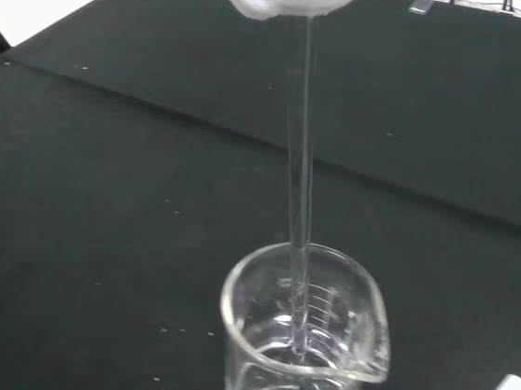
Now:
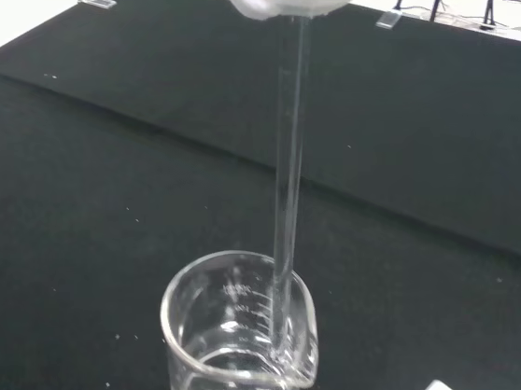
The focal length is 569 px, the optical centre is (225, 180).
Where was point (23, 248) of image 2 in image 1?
[65, 241]
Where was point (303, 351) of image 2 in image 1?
[371, 345]
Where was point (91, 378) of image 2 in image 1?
[141, 371]
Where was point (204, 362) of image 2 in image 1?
[262, 353]
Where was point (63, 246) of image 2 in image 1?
[104, 239]
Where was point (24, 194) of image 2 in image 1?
[62, 186]
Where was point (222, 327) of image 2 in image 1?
[275, 320]
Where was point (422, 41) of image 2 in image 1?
[457, 27]
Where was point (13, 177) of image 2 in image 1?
[50, 170]
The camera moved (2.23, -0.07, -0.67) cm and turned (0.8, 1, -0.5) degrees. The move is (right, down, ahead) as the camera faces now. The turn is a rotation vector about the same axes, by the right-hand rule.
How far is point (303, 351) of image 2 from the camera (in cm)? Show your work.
Match in image 1: (371, 345)
Lens distortion: small
Without the rotation = (371, 345) rotated by (-0.8, -1, 0.5) degrees = (360, 354)
Shift in x = 360 − 303 = 57 px
Pixels from centre = 360 − 225 = 135 px
Depth = (focal length × move right − pixels from centre × move ahead) ÷ shift = (569 × 2.23 − 135 × (-0.67)) ÷ 57 = (1268.87 − (-90.45)) ÷ 57 = 1359.32 ÷ 57 = 23.8 cm
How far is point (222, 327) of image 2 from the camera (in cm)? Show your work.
Match in image 1: (275, 320)
Lens distortion: small
Without the rotation = (275, 320) rotated by (-0.8, -1, 0.5) degrees = (264, 329)
Shift in x = 264 − 222 = 42 px
Pixels from centre = 264 − 225 = 39 px
Depth = (focal length × move right − pixels from centre × move ahead) ÷ shift = (569 × 2.23 − 39 × (-0.67)) ÷ 42 = (1268.87 − (-26.13)) ÷ 42 = 1295 ÷ 42 = 30.8 cm
